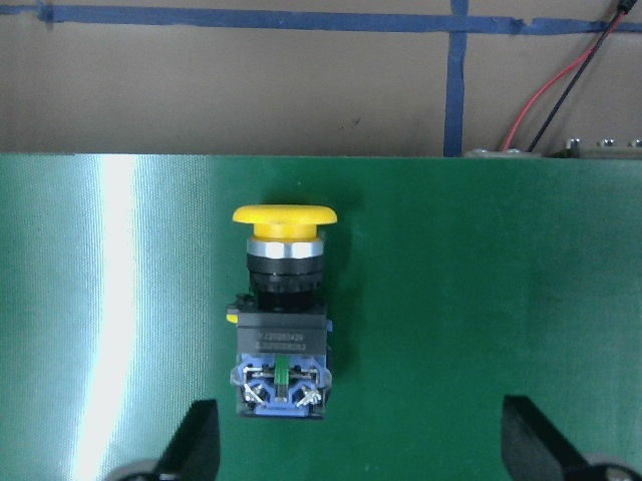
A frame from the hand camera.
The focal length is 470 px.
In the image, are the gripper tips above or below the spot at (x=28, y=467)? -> above
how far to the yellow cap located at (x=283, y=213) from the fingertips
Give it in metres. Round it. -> approx. 0.08 metres
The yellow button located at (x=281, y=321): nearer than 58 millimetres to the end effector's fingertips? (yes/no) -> yes
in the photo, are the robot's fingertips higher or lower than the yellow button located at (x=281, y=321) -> lower
